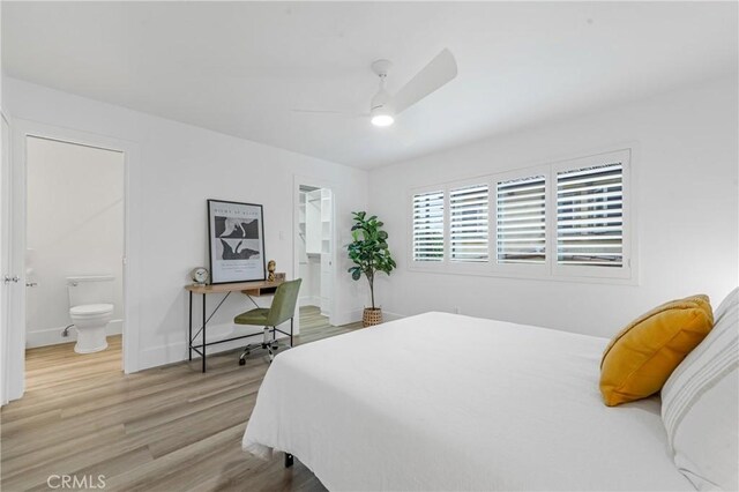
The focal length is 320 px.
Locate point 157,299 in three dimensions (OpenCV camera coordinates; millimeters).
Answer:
(-2128, 539, 3238)

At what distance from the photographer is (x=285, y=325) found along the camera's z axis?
4.32 m

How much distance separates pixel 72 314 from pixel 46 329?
792mm

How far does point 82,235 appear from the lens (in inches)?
162

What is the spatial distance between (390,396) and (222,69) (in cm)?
247

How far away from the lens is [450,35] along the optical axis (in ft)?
6.51

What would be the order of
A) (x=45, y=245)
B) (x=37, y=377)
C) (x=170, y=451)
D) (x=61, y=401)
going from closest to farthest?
(x=170, y=451), (x=61, y=401), (x=37, y=377), (x=45, y=245)

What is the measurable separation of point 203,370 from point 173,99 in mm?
2489

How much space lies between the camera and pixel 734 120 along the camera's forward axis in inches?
97.1

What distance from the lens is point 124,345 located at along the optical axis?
119 inches

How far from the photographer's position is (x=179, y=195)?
339 cm

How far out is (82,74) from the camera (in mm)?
2457

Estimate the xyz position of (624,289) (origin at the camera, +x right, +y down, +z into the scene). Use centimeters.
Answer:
(235, 40, 297)

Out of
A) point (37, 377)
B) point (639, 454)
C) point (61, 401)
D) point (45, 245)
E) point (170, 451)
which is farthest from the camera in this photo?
point (45, 245)

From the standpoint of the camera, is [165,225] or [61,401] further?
[165,225]

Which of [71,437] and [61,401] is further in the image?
[61,401]

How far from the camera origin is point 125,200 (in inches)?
120

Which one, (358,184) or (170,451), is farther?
(358,184)

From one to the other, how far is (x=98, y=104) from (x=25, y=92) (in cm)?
45

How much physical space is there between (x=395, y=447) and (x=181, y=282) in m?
3.16

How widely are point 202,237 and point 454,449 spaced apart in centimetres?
343

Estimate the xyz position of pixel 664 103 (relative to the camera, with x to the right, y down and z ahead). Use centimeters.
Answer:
(253, -122, 276)

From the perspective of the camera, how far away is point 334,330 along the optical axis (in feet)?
15.3
